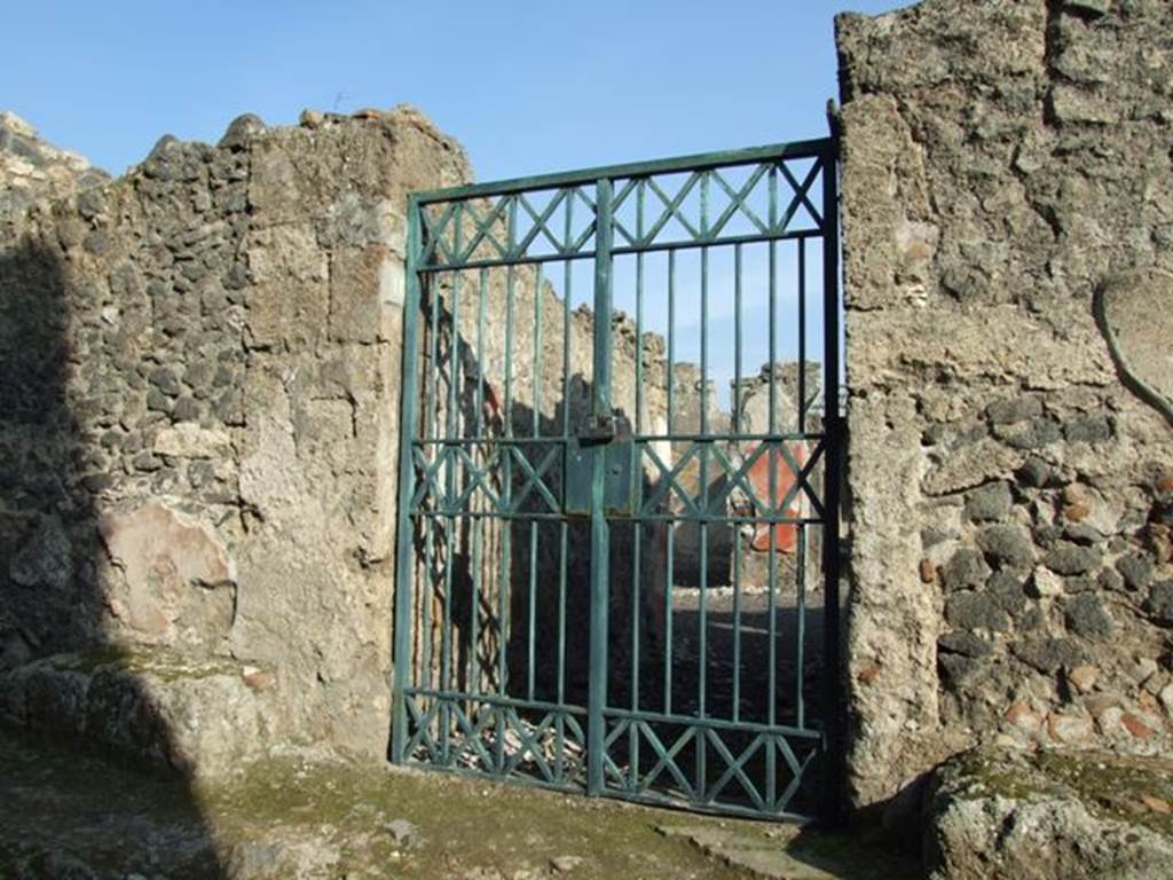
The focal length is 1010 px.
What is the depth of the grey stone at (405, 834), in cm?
354.7
